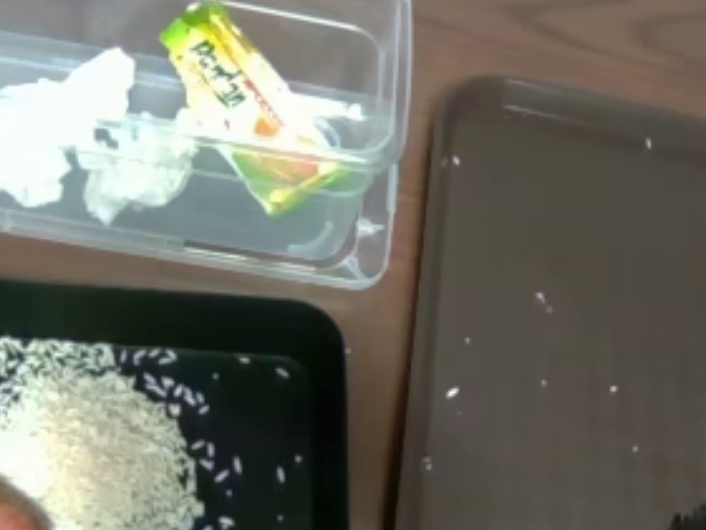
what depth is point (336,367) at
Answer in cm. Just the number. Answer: 38.7
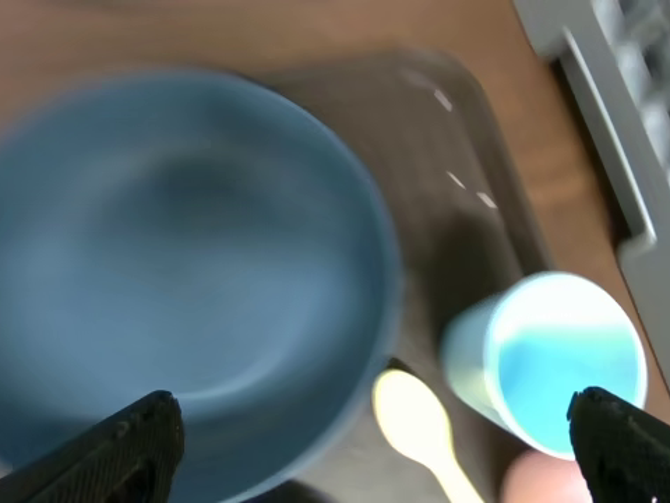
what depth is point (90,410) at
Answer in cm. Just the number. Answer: 23.0
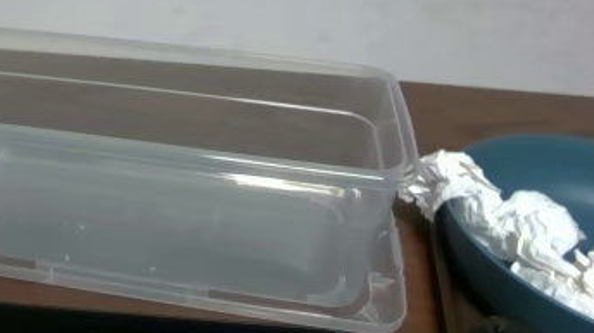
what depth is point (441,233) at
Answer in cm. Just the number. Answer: 36.6
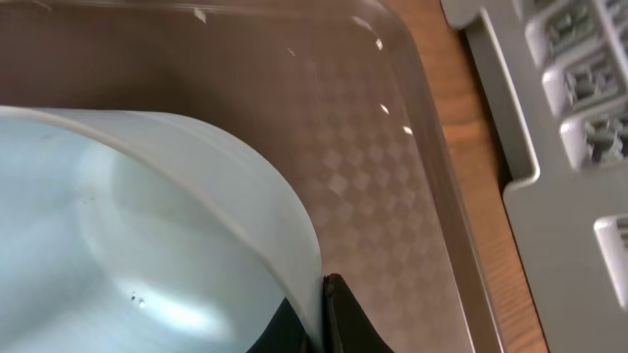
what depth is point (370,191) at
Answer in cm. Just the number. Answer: 22.4
